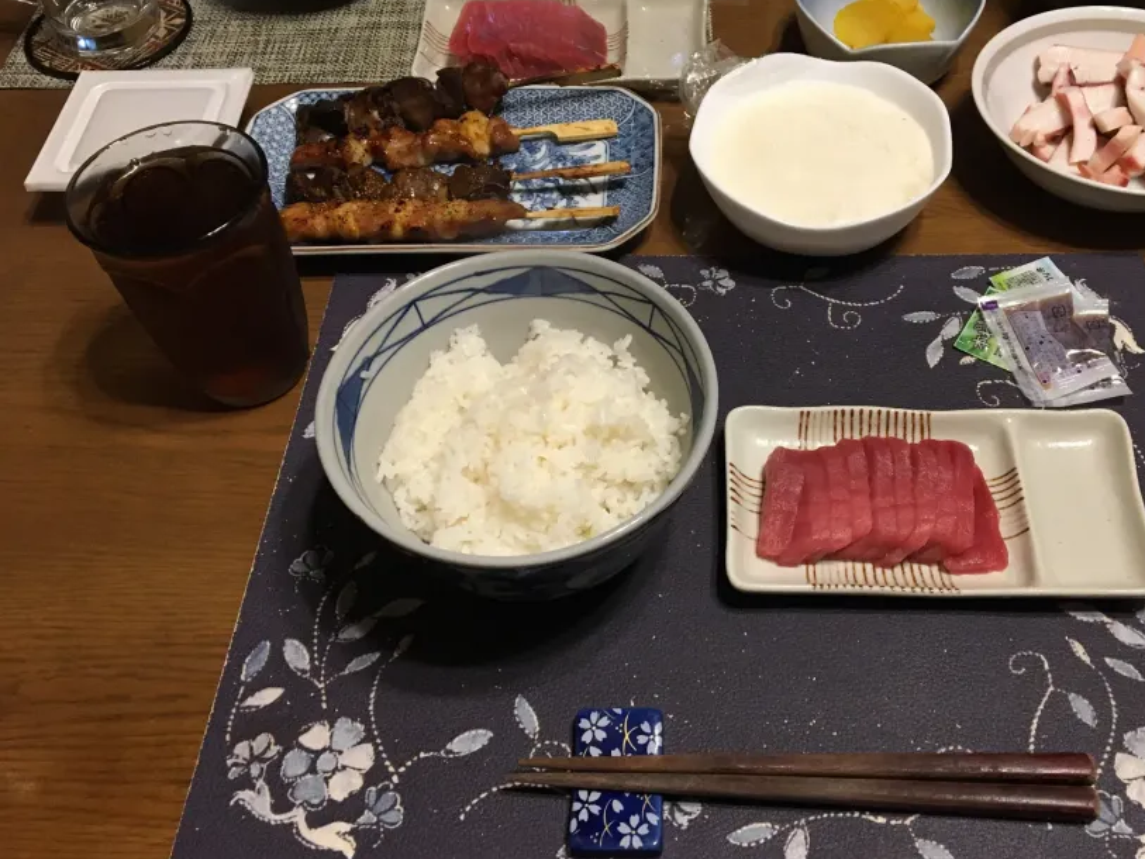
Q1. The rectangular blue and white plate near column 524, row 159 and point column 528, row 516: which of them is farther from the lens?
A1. the rectangular blue and white plate near column 524, row 159

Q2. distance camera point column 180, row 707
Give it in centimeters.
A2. approximately 46.2 cm

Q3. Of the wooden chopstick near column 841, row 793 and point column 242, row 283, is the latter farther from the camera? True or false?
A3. true

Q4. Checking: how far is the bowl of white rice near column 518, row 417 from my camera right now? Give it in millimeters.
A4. approximately 472 mm

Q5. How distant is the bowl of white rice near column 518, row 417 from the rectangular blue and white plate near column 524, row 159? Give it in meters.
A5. approximately 0.239 m

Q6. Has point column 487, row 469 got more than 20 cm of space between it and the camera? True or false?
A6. true

